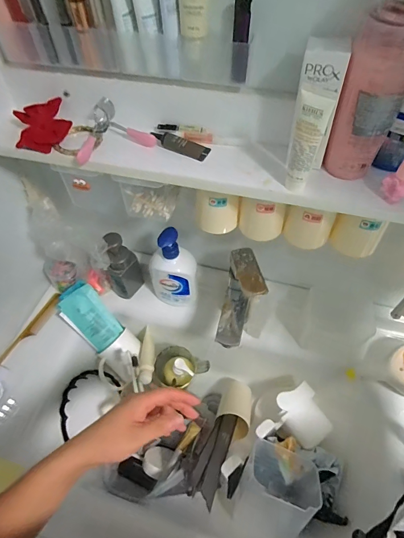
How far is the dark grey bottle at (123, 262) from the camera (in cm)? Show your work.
Endpoints: (112, 232), (129, 299)
True size ≈ 13.2 cm
Size in pixels = √((129 - 112)² + (299 - 232)²) = 69 px
Focal length ≈ 340 px
Distance = focal length · true size / size in pixels = 340 · 13.2 / 69 = 65.0 cm
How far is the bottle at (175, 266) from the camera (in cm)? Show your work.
Endpoints: (172, 226), (172, 305)
True size ≈ 14.5 cm
Size in pixels = 305 - 226 = 79 px
Distance = focal length · true size / size in pixels = 340 · 14.5 / 79 = 62.4 cm
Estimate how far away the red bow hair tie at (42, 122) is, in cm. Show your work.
Endpoints: (19, 121), (71, 121)
True size ≈ 6.8 cm
Size in pixels = 71 - 19 = 52 px
Distance = focal length · true size / size in pixels = 340 · 6.8 / 52 = 44.5 cm
